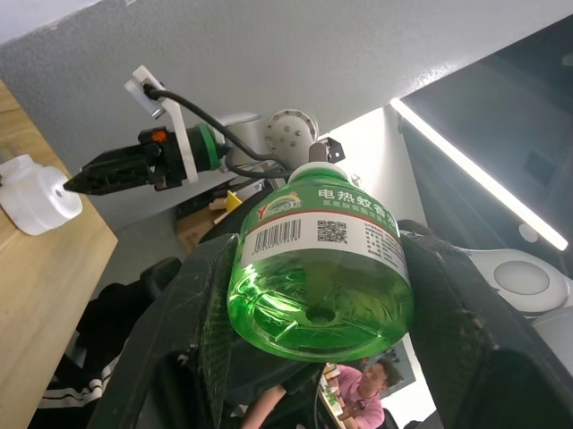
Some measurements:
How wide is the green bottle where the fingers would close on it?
3.9 cm
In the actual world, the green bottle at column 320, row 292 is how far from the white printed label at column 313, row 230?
1.4 cm
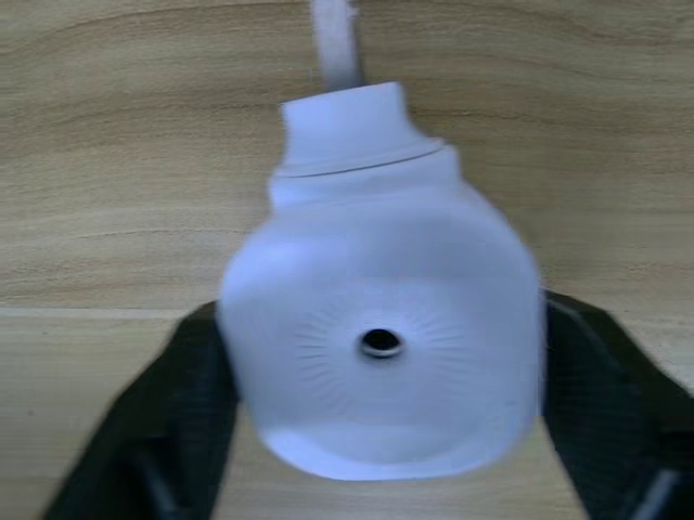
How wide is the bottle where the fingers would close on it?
5.8 cm
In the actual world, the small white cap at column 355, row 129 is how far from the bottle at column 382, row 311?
3.3 cm
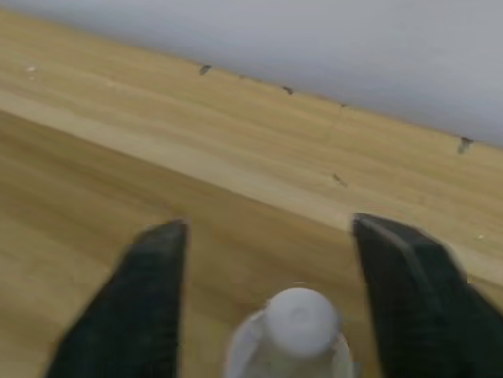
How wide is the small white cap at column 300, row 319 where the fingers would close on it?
1.4 cm
